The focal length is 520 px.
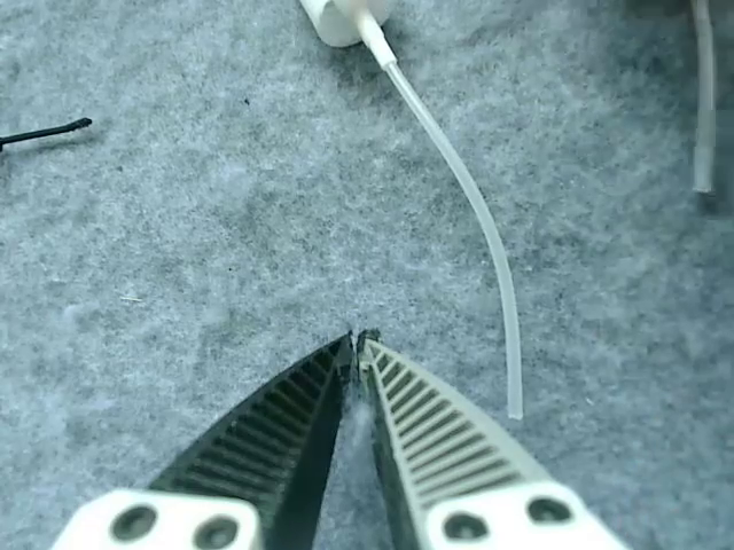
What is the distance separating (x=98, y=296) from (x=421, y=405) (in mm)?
104

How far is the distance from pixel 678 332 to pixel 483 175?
6.0 centimetres

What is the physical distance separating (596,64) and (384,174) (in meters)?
0.059

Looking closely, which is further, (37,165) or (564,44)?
(37,165)

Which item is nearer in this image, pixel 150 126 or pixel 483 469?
pixel 483 469

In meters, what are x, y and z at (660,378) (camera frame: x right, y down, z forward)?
(0.070, 0.025, 0.124)

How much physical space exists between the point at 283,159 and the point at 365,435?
0.077m

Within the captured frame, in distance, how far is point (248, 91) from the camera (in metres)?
0.147

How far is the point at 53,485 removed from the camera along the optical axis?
15.1 cm

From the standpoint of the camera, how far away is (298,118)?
0.472ft

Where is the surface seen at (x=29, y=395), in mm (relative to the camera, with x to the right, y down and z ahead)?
(-100, 36, 155)

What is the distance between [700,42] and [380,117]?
3.14 inches

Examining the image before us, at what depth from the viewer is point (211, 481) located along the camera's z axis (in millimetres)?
84

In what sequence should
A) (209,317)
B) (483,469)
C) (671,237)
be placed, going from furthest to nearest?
(209,317) → (671,237) → (483,469)

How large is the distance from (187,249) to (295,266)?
3.2 centimetres

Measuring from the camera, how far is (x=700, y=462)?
12.1 centimetres

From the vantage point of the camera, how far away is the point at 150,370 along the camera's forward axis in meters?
0.148

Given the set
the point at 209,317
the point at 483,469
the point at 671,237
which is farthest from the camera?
the point at 209,317

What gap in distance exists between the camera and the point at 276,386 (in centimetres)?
10.9

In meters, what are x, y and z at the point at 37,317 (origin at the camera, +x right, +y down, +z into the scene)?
(-0.098, 0.013, 0.156)

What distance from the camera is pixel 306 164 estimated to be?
14.3cm

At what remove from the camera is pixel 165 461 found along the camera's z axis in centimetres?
14.5
